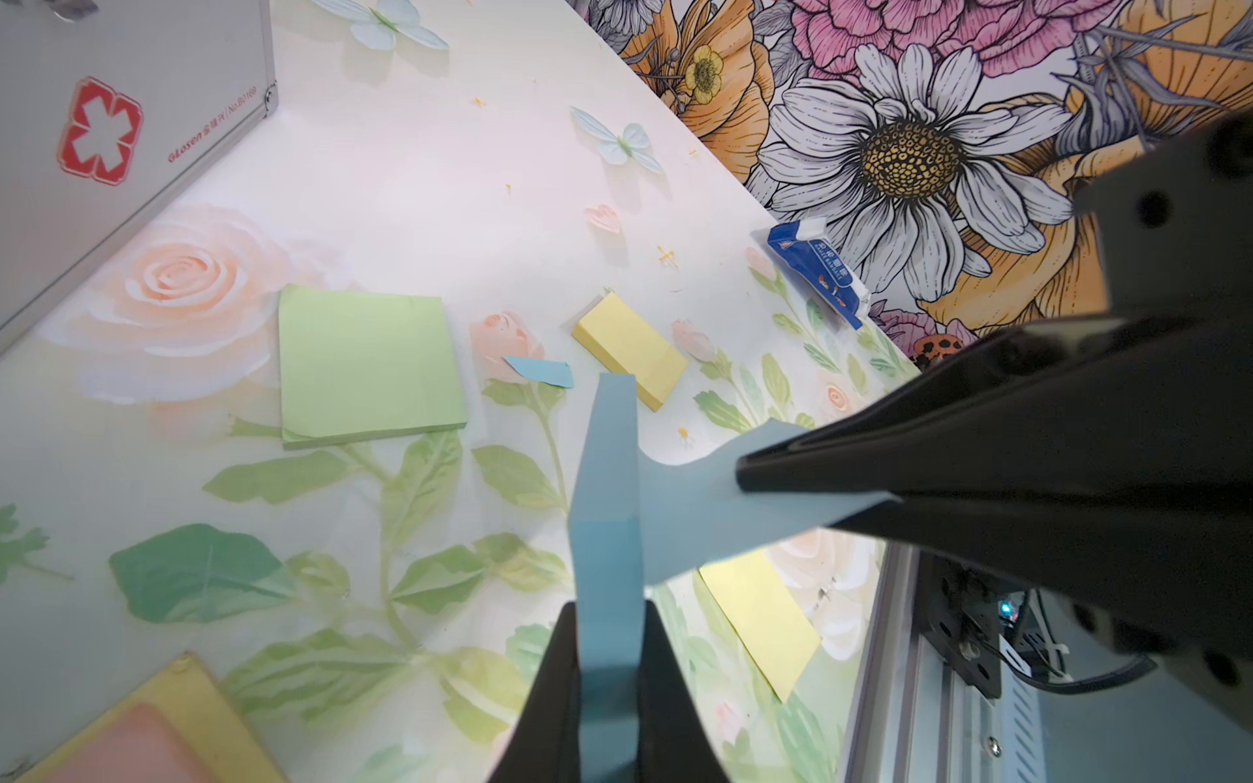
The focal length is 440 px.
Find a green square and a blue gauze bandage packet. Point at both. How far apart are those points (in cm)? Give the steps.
Green square: at (367, 368), depth ≈ 21.9 cm
Blue gauze bandage packet: at (798, 240), depth ≈ 51.5 cm
Difference in the image plane ≈ 37.0 cm
Depth difference = 51.5 - 21.9 = 29.6 cm
Distance = √(difference in the image plane² + depth difference²) = √(37.0² + 29.6²) = 47.4 cm
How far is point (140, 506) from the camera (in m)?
0.157
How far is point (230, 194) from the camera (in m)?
0.235
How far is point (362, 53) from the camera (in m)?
0.353
